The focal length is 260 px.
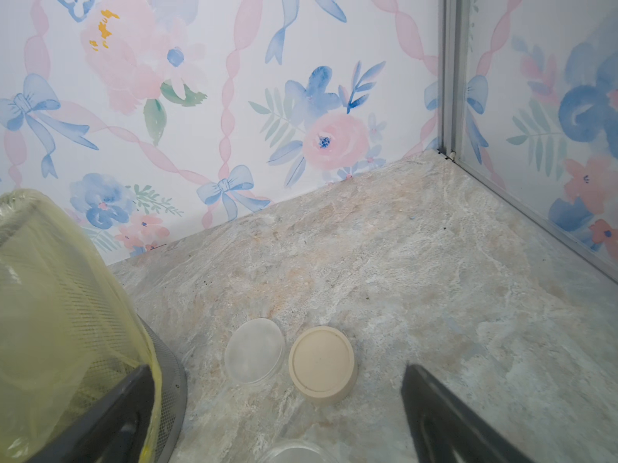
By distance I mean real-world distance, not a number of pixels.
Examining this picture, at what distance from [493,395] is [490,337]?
0.185 feet

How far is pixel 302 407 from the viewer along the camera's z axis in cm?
29.4

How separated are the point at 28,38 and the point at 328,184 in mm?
625

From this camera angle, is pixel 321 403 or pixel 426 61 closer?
pixel 321 403

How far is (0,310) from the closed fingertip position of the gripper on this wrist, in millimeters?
194

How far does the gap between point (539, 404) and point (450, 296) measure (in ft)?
0.387

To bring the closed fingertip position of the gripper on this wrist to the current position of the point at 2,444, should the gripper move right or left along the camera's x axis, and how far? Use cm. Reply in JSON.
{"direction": "left", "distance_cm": 16.9}

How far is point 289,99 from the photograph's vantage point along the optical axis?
531 millimetres

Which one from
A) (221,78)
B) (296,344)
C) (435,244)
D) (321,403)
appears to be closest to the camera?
(321,403)

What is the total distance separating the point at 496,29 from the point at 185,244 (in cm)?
68.1

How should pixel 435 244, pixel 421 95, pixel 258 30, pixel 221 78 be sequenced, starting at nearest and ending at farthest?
pixel 435 244 → pixel 258 30 → pixel 221 78 → pixel 421 95

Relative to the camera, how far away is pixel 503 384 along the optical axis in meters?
0.267

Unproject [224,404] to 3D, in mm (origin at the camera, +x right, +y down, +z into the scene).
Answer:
(-107, 204, 317)

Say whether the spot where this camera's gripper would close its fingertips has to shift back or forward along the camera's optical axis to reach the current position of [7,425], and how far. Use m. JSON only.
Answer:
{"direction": "forward", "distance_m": 0.042}

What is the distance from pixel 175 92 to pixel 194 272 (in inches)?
13.49

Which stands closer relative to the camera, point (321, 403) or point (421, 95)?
point (321, 403)

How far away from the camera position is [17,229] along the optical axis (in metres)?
0.169

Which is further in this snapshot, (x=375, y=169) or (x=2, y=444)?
(x=375, y=169)

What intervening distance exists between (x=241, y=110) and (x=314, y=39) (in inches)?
7.31

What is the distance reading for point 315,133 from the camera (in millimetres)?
574

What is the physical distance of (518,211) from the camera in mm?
450

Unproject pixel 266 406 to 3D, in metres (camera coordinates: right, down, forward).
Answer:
(-0.052, 0.194, 0.304)

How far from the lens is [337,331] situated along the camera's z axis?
1.076ft

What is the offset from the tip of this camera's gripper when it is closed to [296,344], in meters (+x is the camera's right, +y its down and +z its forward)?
(-0.009, 0.083, 0.234)

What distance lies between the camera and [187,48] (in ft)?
1.504

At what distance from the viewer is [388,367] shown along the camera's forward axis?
0.993 ft

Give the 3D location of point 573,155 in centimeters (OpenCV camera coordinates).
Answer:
(32.1, -8.7, 35.2)
